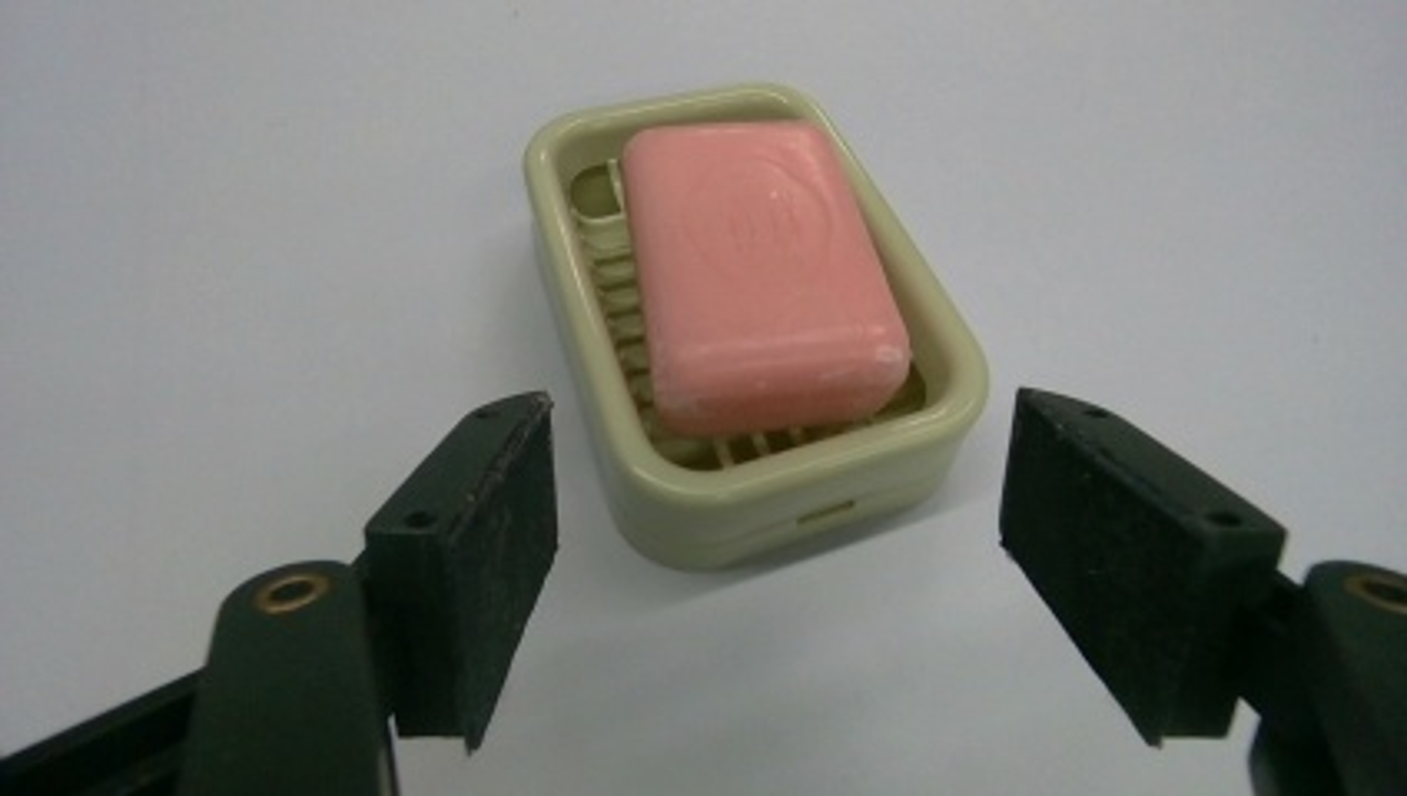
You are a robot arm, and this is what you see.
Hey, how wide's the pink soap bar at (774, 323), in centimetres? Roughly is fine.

about 5 centimetres

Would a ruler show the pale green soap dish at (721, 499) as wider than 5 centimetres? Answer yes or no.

yes

